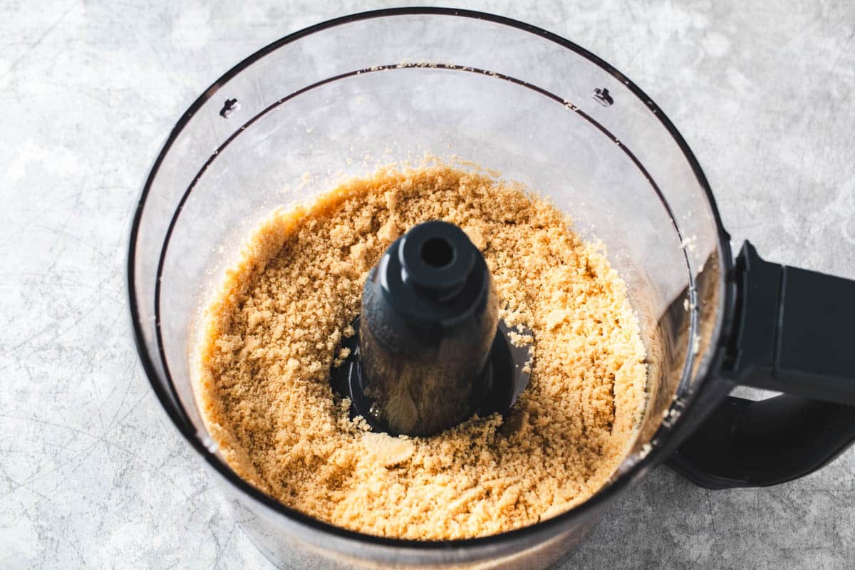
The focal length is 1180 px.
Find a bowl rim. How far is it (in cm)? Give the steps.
Location: (473, 541)
Endpoints: (127, 285), (725, 323)
Span in the image = √((725 − 127)² + (323 − 285)²) = 599 px
Actual span ≈ 18.8 cm
Distance from the camera = focal length × actual span ÷ span in the image = 1180 × 18.8 ÷ 599 = 37.0 cm
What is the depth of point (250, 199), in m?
0.47
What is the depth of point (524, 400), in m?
0.44
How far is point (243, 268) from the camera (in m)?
0.45
